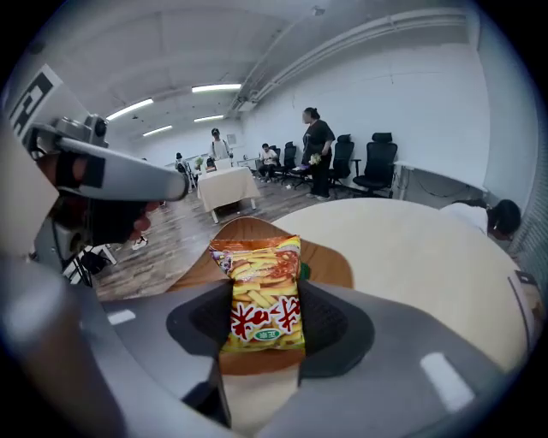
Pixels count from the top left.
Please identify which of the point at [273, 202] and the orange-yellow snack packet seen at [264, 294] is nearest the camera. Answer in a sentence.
Of the point at [273, 202] and the orange-yellow snack packet seen at [264, 294], the one in front from the camera's view is the orange-yellow snack packet seen at [264, 294].

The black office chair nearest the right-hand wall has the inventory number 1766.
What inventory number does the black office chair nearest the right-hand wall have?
Its inventory number is 1766.

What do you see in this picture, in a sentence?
A gripper holds a brightly coloured snack packet by a round table, with people and black office chairs in the room behind.

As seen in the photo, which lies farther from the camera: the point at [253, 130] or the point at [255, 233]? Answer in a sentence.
In terms of distance to the camera, between the point at [253, 130] and the point at [255, 233] the larger belongs to the point at [253, 130].

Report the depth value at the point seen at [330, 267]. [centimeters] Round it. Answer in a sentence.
Judging by eye, the point seen at [330, 267] is 16 cm from the camera.

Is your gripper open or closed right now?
Closed on a packet.

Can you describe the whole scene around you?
I'm in a bright room with white walls, ceiling strip lights and a wood-look floor, with a pale round table and a wooden board just ahead of me. A colourful snack packet is held between my gripper's jaws. Several people are standing or sitting further back, near black office chairs and a table with a white cover.

